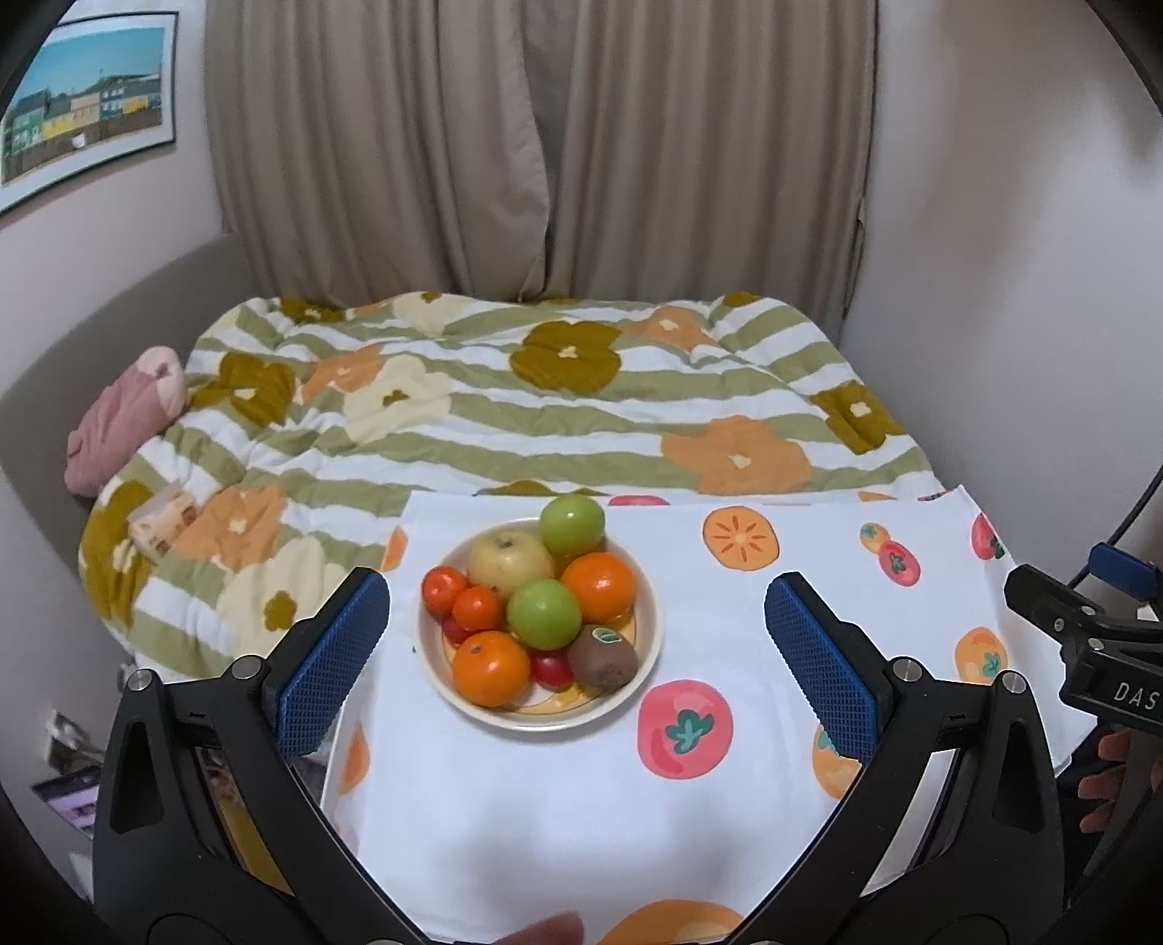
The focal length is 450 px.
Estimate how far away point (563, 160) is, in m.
1.05
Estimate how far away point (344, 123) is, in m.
0.93
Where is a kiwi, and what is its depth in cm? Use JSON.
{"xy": [602, 658], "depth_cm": 28.6}
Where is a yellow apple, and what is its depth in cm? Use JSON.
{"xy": [508, 560], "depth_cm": 33.6}
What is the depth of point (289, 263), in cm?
121.8
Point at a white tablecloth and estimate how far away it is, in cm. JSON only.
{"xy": [568, 799], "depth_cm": 24.4}
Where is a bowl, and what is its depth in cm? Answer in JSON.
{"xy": [650, 646], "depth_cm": 31.4}
